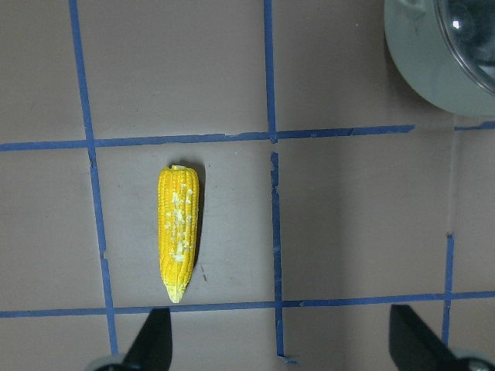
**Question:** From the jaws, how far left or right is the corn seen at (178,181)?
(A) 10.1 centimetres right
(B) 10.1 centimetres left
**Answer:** (B) 10.1 centimetres left

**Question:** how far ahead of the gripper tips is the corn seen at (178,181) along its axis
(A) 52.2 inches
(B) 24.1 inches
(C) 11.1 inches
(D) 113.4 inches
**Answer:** (C) 11.1 inches

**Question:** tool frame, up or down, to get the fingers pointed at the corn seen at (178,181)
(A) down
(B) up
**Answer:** (B) up

